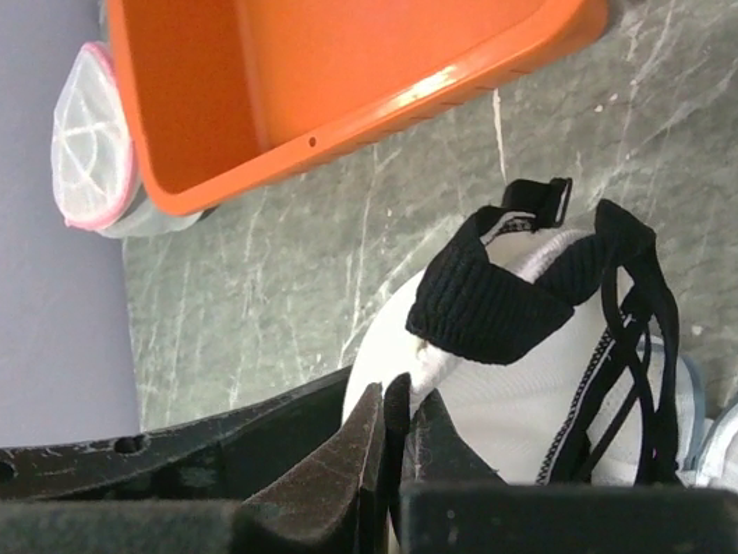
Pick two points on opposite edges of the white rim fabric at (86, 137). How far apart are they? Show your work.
Real size ~ 13.9 cm
Endpoints: (72, 68), (105, 228)
Size in the image = sqrt((105 - 72)**2 + (228 - 68)**2) = 163 px
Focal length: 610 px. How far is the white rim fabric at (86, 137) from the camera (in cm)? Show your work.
Distance = focal length * real size / size in the image = 610 * 13.9 / 163 = 52.0 cm
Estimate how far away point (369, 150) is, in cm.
47.6
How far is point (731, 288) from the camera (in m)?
0.33
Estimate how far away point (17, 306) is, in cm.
63.0
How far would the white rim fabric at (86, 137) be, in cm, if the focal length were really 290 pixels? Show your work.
Distance = focal length * real size / size in the image = 290 * 13.9 / 163 = 24.7 cm
